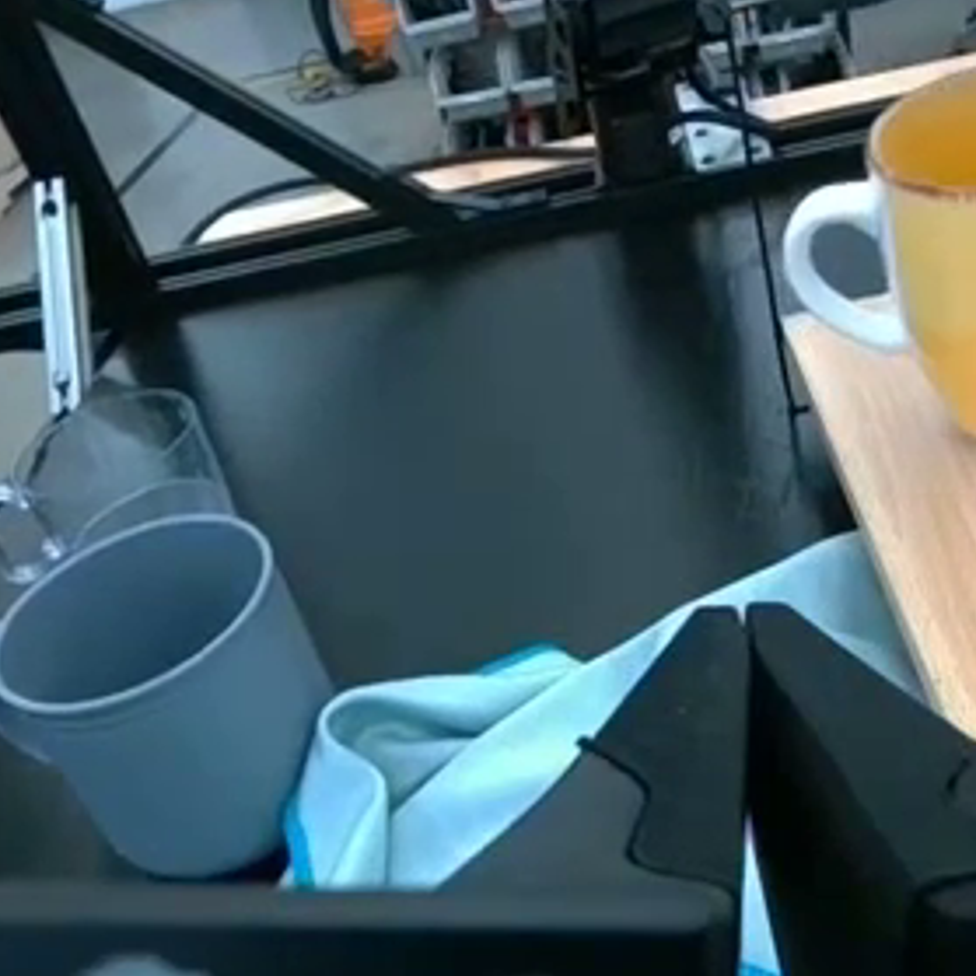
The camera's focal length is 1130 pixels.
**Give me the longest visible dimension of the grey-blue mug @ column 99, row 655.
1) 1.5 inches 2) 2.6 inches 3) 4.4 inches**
3

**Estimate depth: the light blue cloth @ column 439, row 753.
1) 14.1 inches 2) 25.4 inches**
1

